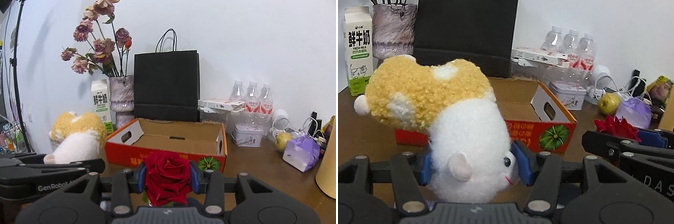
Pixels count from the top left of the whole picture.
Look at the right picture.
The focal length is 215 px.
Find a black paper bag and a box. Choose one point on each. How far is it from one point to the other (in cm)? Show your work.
Black paper bag: pixel (466, 23), depth ≈ 51.6 cm
Box: pixel (558, 115), depth ≈ 42.7 cm
Gap across the image ≈ 29.5 cm
Depth gap = 51.6 − 42.7 = 8.9 cm
Distance = √(gap across the image² + depth gap²) = √(29.5² + 8.9²) = 30.8 cm
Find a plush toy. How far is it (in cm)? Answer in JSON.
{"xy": [449, 118], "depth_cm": 12.8}
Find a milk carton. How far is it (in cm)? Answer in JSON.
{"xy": [358, 49], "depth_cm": 47.7}
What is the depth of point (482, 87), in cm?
14.8
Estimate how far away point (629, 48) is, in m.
0.662
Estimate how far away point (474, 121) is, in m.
0.125
